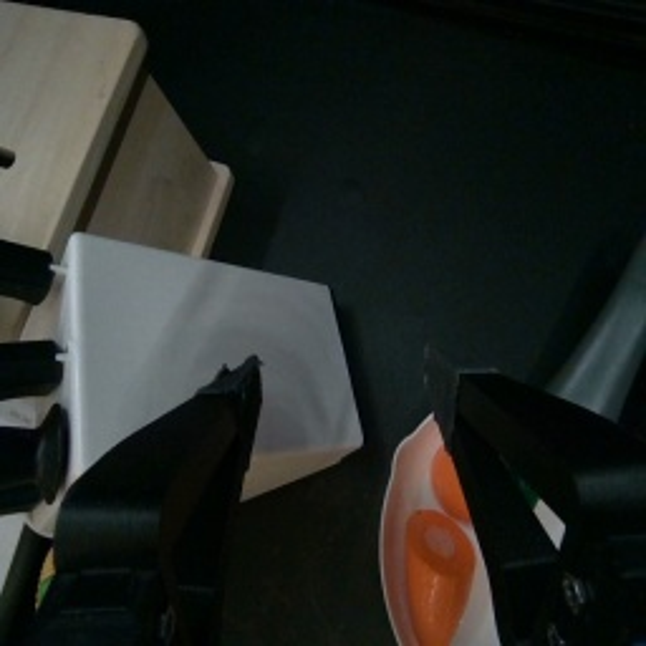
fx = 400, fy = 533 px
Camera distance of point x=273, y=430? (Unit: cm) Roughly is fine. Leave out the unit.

16

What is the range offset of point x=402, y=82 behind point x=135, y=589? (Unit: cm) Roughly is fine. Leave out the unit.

20

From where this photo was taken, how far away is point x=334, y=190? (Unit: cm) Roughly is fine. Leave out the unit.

26

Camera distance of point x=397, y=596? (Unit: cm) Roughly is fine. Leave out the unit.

18

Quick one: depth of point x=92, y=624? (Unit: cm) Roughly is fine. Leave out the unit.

6

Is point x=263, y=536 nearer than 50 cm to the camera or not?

Yes

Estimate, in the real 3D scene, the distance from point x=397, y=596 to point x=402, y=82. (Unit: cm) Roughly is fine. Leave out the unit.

23

